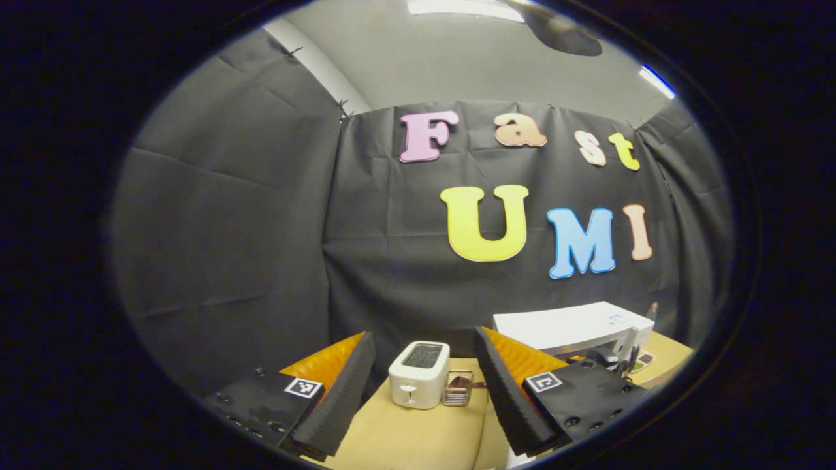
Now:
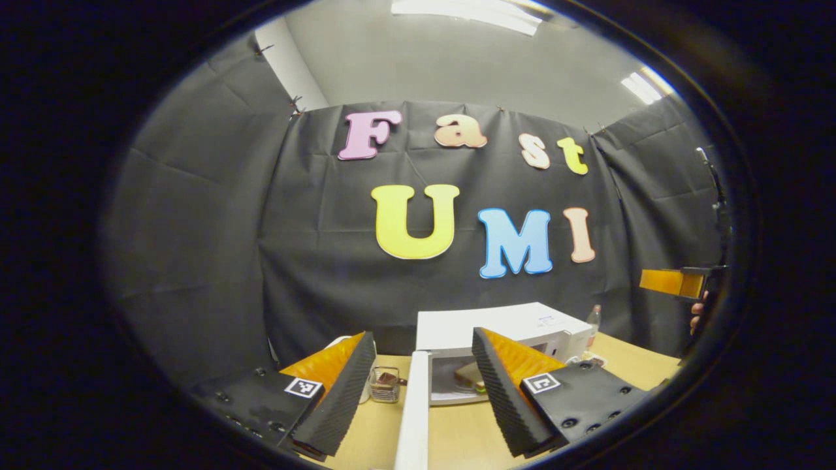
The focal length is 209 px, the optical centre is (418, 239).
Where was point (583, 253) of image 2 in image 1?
[642, 251]
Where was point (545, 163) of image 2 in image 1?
[601, 160]
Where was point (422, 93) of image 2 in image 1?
[463, 92]
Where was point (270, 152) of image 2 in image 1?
[326, 156]
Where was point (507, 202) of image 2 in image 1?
[572, 200]
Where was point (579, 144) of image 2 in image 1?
[628, 139]
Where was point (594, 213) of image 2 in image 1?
[649, 210]
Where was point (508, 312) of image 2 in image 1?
[578, 312]
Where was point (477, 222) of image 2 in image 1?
[547, 222]
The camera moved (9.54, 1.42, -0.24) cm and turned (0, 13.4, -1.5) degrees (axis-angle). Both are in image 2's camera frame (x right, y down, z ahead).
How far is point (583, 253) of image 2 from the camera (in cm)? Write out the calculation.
In image 1: (642, 251)
Lens distortion: too large to triangulate
Estimated depth ≈ 79.3 cm
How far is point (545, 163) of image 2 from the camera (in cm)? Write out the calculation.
In image 1: (601, 160)
Lens distortion: too large to triangulate
Estimated depth ≈ 86.2 cm
